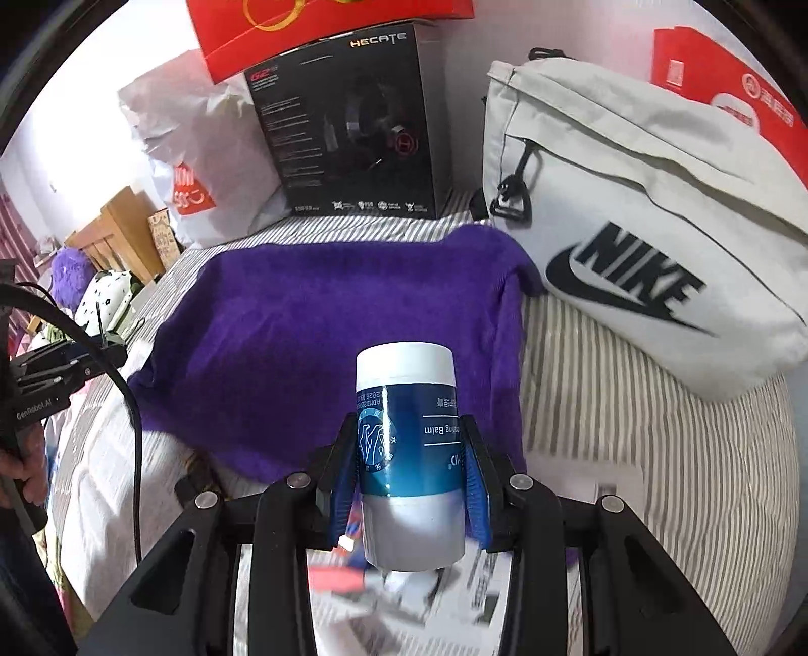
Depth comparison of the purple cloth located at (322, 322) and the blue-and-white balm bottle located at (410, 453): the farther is the purple cloth.
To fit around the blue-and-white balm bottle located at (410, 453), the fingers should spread 3 centimetres.
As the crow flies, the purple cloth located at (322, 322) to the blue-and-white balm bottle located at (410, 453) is 20 centimetres.
